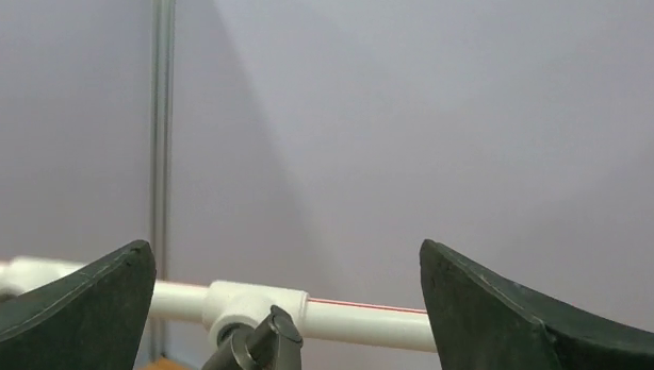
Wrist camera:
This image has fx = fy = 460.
As for the point at (x=609, y=18) and the point at (x=82, y=180), the farther away is the point at (x=82, y=180).
The point at (x=618, y=14) has a depth from the camera of 56.6 centimeters.
The distance from the camera to the point at (x=553, y=41) is 59.9 centimeters.
The camera sees the point at (x=457, y=115) at a depth of 65.8 centimeters.
The distance from the camera to the point at (x=167, y=157) is 92.4 centimeters.
The point at (x=259, y=172) is at a depth of 82.0 centimeters.
The 3D distance between the point at (x=82, y=180) and the point at (x=609, y=18) comes to 82.0 centimeters.
The point at (x=553, y=41) lies at a distance from the point at (x=618, y=14) of about 7.0 centimeters.
